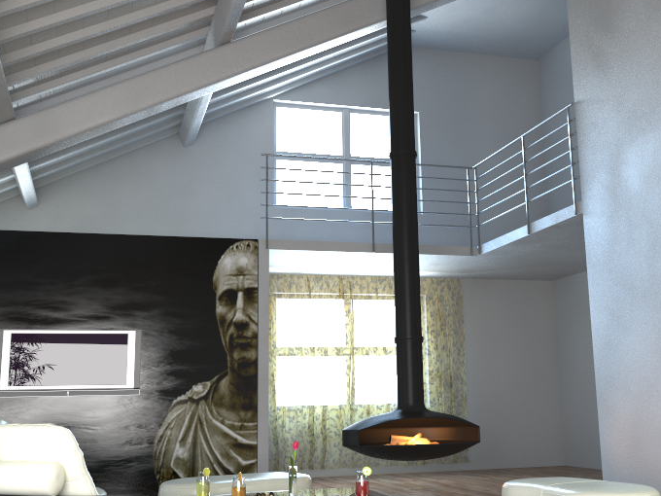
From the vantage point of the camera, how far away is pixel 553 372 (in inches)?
461

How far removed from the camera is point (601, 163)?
741 centimetres

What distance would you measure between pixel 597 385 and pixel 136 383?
14.4ft

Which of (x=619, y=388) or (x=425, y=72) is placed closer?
(x=619, y=388)

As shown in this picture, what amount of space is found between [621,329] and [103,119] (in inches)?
186

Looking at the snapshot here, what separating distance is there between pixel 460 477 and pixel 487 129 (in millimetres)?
4859

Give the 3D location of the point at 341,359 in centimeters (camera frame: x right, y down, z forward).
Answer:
(21, 200, 1557)

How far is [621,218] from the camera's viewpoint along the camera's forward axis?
7091 millimetres

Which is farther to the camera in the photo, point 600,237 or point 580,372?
point 580,372

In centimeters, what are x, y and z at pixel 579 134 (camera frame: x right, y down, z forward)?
(228, -104, 777)

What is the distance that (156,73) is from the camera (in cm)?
764

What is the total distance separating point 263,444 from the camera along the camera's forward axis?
888 cm

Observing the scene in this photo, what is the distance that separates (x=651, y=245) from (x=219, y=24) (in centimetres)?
411

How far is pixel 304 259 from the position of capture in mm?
9901

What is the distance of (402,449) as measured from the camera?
6.78 metres

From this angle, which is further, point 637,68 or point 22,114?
point 22,114

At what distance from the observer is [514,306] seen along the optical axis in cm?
1174

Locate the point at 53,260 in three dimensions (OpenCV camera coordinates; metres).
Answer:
(-2.74, 0.12, 8.70)

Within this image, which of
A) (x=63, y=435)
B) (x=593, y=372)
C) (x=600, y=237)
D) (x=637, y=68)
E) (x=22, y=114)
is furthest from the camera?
(x=593, y=372)

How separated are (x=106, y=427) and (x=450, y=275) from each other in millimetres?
4879

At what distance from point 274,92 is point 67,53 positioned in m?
4.38

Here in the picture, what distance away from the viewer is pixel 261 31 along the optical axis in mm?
7985

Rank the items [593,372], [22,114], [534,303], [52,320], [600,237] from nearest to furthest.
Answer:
[600,237] < [22,114] < [52,320] < [593,372] < [534,303]
